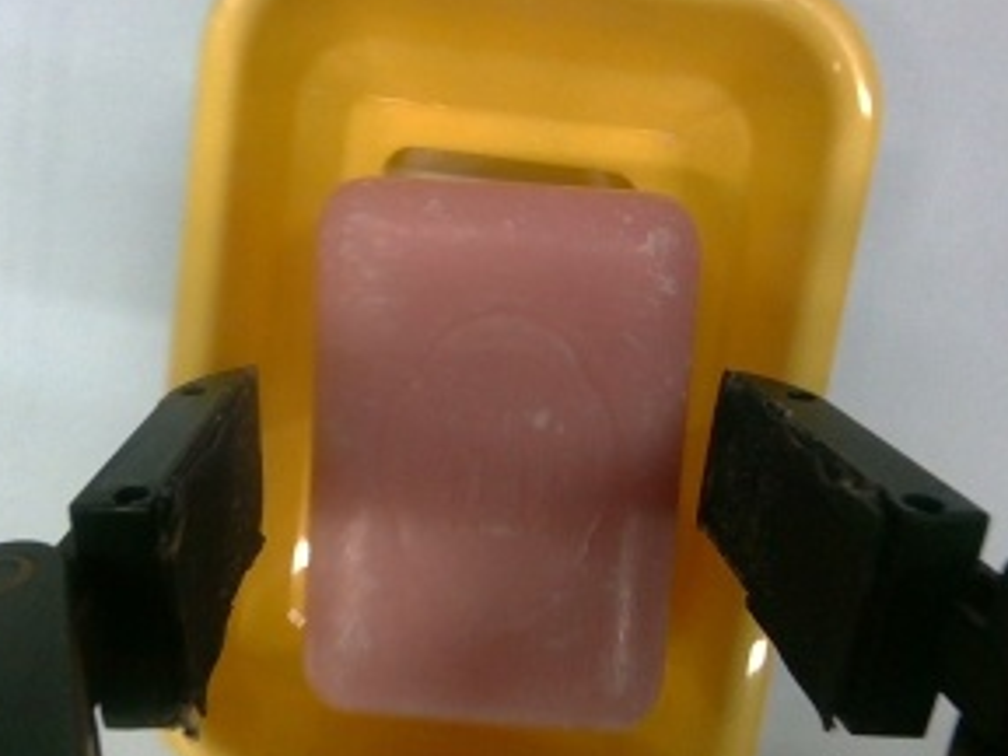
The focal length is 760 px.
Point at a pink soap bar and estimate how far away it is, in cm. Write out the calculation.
Position in the image: (509, 292)
Endpoints: (489, 723), (511, 185)
Size in the image = √((511 − 489)² + (723 − 185)²) = 538 px
Physical size ≈ 7.4 cm
Distance from the camera = focal length × physical size ÷ size in the image = 760 × 7.4 ÷ 538 = 10.5 cm
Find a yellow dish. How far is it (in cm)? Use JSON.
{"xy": [680, 82], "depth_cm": 11.5}
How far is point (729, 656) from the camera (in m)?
0.111
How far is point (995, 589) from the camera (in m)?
0.062
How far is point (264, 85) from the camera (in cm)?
10.9
